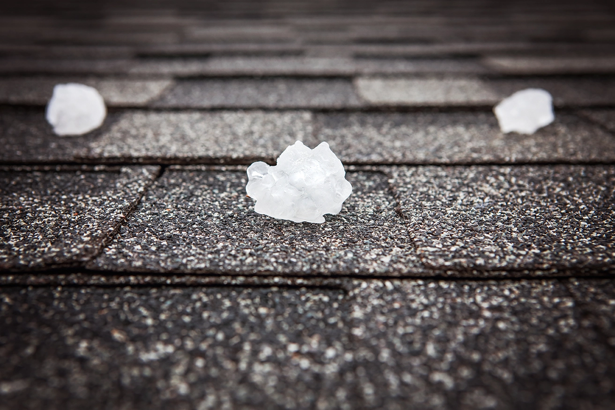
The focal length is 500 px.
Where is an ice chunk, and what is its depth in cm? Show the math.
Position in the image: (300, 184)
Edges: (245, 190), (347, 181)
Span in the image = √((347 - 245)² + (190 - 181)²) = 102 px
True span ≈ 5.3 cm
Distance = focal length · true span / span in the image = 500 · 5.3 / 102 = 26.0 cm
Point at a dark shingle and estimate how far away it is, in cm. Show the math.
Position in the image: (255, 239)
Edges: (122, 229), (408, 237)
Span in the image = √((408 - 122)² + (237 - 229)²) = 286 px
True span ≈ 13.8 cm
Distance = focal length · true span / span in the image = 500 · 13.8 / 286 = 24.1 cm
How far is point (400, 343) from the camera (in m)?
0.186
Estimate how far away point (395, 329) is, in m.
0.191
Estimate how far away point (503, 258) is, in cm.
22.4
